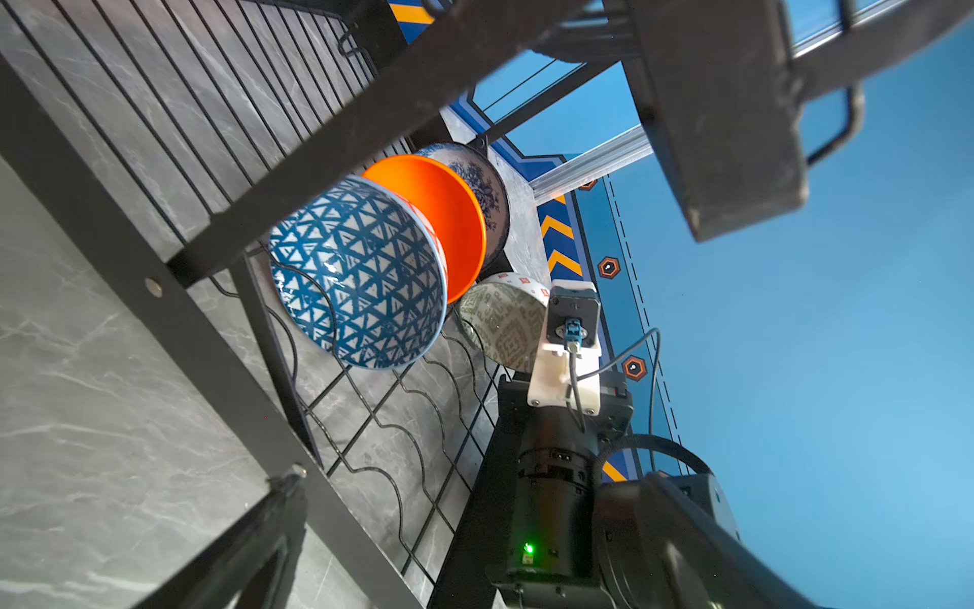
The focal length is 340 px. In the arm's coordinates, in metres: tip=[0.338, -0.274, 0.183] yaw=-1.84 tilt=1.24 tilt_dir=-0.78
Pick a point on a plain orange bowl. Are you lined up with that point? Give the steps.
Plain orange bowl: at (417, 178)
Spot straight below the gripper: (206, 500)
Error right in the image: about 0.039 m
Error up in the image: about 0.196 m
Image right, in the arm's axes = (cos(yaw), sin(yaw)) = (cos(-1.84), sin(-1.84)) = (-0.266, -0.964)
Image up, in the arm's axes = (-sin(yaw), cos(yaw)) = (0.964, -0.266)
Move = error right * image right + error up * image up = 0.039 * (-0.266, -0.964) + 0.196 * (0.964, -0.266) = (0.179, -0.090) m
New position = tip + move = (0.338, -0.274) + (0.179, -0.090) = (0.517, -0.364) m
Distance to move = sqrt(0.179^2 + (-0.090)^2) = 0.200 m
Lined up (within 0.02 m)? 0.200 >= 0.02, so no
